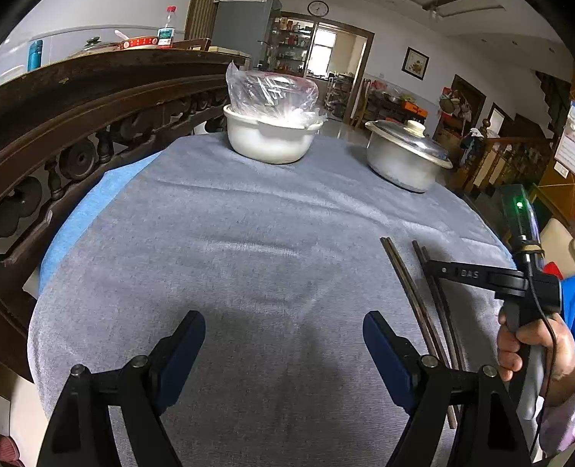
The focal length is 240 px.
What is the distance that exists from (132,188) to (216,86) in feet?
1.615

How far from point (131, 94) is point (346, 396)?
468 mm

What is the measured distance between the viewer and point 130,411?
42mm

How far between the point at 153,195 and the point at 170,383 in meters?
0.264

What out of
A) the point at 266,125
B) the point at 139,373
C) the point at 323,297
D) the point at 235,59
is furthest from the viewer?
the point at 235,59

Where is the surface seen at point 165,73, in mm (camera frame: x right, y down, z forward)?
(-226, -312, 324)

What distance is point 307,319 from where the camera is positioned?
0.606 ft

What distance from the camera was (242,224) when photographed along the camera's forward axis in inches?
10.15

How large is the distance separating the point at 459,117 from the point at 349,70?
2.526 metres

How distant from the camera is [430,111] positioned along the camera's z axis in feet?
11.986

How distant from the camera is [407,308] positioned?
0.214 metres

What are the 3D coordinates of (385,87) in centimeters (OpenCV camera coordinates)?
(186.3, -282.0, 356.4)

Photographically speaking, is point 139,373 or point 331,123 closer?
point 139,373

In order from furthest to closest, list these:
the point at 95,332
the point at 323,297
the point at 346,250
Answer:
the point at 346,250, the point at 323,297, the point at 95,332

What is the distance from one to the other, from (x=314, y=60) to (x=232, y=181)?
481.9 cm

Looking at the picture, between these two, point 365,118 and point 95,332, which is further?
point 365,118

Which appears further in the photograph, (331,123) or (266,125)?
(331,123)

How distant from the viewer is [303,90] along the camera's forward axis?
0.332m

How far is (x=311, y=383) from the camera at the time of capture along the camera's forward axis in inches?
5.61

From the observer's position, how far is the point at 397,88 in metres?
3.534

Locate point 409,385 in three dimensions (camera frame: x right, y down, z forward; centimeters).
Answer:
(4.3, 5.1, 6.0)

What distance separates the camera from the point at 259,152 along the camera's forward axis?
378mm

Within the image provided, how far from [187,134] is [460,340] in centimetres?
66.9
